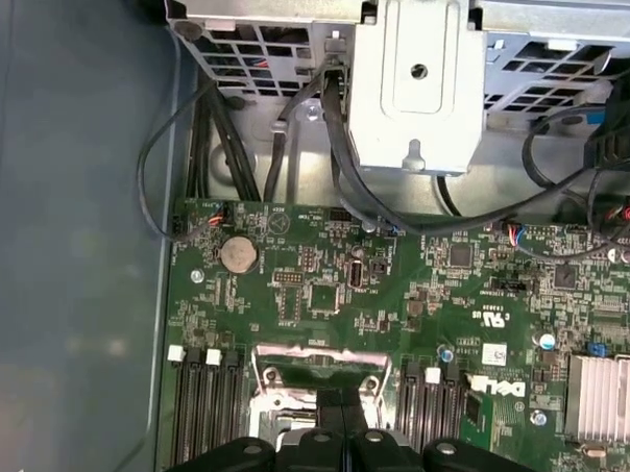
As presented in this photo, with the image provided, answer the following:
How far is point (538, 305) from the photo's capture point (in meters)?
0.227

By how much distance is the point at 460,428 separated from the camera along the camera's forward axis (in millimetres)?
221

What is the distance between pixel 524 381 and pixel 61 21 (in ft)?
0.873

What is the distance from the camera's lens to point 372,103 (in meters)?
0.151

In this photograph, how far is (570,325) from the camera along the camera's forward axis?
226mm

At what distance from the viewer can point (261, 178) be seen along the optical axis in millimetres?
251

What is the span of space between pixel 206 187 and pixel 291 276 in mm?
76

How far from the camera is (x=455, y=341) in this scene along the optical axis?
0.228 metres

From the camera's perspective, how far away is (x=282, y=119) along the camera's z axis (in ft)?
0.804

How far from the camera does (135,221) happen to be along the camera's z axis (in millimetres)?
197

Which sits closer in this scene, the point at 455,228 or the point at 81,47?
the point at 81,47

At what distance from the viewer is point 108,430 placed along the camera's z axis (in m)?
0.185

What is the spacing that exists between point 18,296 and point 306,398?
0.483ft

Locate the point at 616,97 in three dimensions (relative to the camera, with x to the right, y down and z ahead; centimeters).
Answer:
(13.0, -6.0, 17.6)

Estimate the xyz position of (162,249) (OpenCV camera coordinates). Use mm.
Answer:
(-84, 7, 228)

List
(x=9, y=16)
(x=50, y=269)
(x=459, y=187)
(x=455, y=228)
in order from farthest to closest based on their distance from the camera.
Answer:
(x=459, y=187)
(x=455, y=228)
(x=50, y=269)
(x=9, y=16)

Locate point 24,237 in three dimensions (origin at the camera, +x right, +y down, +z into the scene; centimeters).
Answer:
(-8.9, 0.0, 12.6)

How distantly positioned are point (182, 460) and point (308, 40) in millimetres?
225

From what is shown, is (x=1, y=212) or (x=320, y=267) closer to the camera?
(x=1, y=212)

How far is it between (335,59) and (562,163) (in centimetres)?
15.4

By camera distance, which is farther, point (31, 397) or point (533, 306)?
point (533, 306)

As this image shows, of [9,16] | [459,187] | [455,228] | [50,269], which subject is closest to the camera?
[9,16]

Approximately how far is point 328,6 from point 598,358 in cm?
22.2
